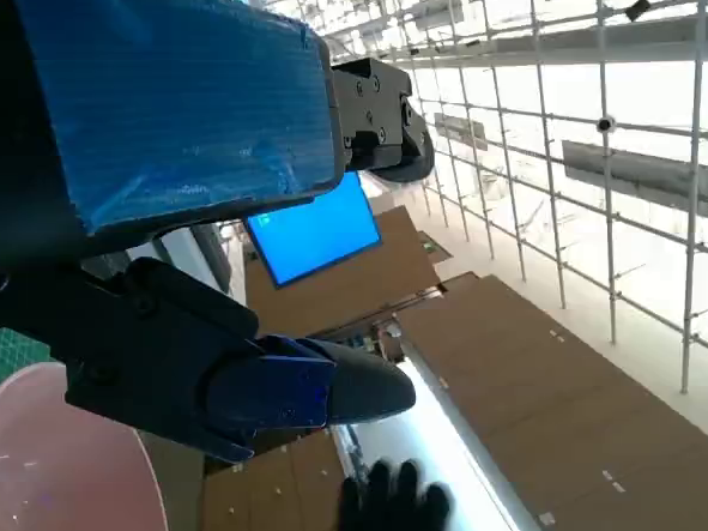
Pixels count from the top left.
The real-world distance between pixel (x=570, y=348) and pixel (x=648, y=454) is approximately 0.75 m.
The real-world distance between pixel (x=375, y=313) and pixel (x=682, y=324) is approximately 1.99 m.
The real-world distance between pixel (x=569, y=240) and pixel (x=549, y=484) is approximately 2.11 m.
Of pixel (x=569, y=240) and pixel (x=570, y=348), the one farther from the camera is pixel (x=569, y=240).
